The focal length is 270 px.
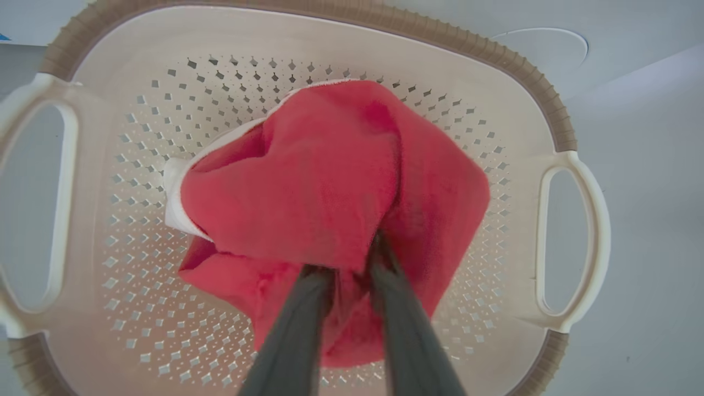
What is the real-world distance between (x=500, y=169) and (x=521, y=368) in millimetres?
117

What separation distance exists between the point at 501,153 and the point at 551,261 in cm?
25.2

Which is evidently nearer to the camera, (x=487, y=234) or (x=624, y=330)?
(x=487, y=234)

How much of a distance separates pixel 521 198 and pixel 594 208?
0.043m

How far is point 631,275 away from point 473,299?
372mm

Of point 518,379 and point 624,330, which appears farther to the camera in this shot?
point 624,330

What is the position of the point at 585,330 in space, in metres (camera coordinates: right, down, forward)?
(0.313, 0.184, 0.339)

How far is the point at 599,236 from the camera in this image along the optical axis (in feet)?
0.392

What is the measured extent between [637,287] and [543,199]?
0.394 metres

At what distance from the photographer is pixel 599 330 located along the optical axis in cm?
34.3

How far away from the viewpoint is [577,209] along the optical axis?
0.337 metres

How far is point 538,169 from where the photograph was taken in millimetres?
153

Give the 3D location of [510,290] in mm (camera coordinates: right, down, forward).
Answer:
(102, 63, 167)

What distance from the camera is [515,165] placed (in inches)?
6.45

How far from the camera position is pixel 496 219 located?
17.6 centimetres

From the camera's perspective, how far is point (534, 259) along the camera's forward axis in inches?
6.17

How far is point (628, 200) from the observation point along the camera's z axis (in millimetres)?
380

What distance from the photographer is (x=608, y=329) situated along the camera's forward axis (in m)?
0.346

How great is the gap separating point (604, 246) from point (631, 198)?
403 millimetres

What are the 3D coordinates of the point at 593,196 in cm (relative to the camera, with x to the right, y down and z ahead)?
(11.4, 0.2, 12.1)
